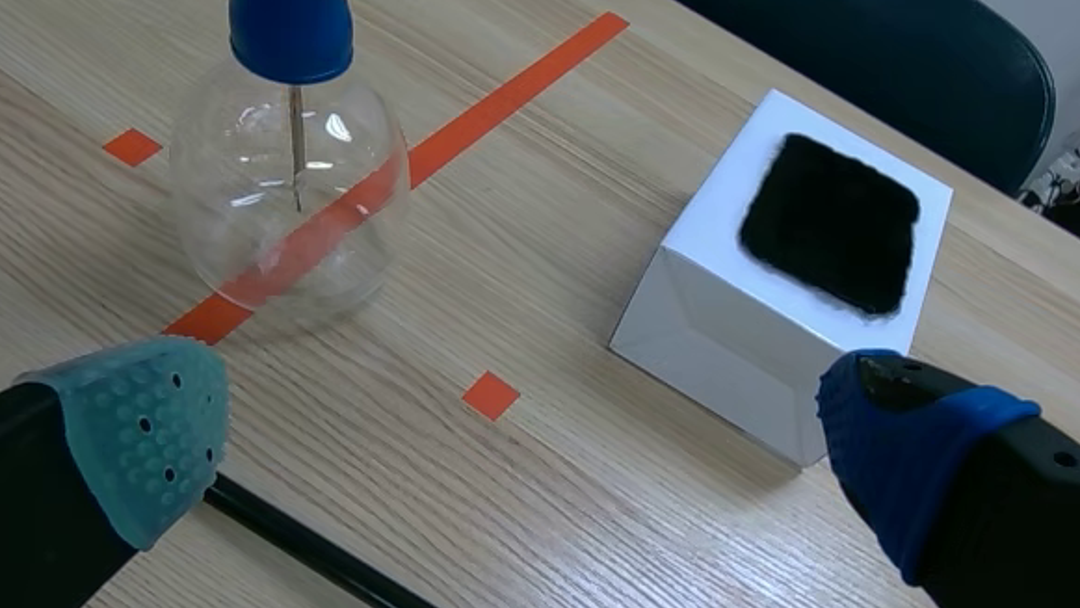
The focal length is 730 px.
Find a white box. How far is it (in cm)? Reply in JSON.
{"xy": [737, 335], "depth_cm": 31.6}
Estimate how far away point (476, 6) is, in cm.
49.1
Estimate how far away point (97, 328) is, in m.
0.30
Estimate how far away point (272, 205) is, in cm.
26.3
